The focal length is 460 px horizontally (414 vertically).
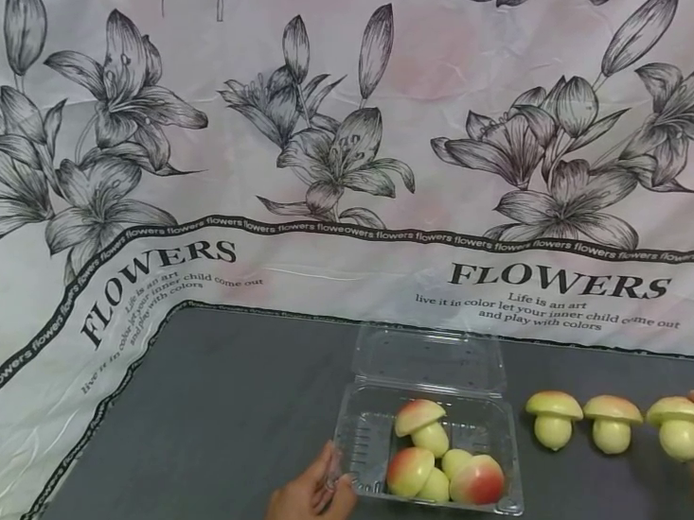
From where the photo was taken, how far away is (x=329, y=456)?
508mm

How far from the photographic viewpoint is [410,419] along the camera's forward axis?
55.6 cm

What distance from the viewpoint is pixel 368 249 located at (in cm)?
66.7

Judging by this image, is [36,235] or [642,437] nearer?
[36,235]

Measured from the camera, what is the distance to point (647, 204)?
0.554 metres

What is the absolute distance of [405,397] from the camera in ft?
1.949

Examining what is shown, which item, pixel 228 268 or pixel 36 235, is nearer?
pixel 36 235

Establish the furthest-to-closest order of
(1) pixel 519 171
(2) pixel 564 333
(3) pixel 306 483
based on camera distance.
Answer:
(2) pixel 564 333
(1) pixel 519 171
(3) pixel 306 483

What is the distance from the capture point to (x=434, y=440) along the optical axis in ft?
1.784

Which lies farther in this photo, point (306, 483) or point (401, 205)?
point (401, 205)

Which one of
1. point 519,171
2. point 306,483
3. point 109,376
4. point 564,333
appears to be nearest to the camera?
point 306,483

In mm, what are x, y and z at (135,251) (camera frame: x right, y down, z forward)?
(-294, -13, 650)

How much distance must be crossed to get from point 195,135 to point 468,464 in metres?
0.524

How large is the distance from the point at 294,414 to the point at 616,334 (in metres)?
0.497

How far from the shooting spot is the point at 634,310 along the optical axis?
649 millimetres

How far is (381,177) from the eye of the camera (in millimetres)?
589

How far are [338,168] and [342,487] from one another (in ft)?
1.335

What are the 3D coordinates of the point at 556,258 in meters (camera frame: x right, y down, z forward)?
(0.290, -0.002, 0.629)

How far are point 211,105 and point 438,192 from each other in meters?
0.292

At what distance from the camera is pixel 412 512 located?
1.676 feet

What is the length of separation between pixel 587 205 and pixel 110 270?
61.9cm

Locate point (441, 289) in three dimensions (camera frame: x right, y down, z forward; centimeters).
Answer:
(14.3, 4.9, 68.8)

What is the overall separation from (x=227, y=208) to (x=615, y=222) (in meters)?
0.509
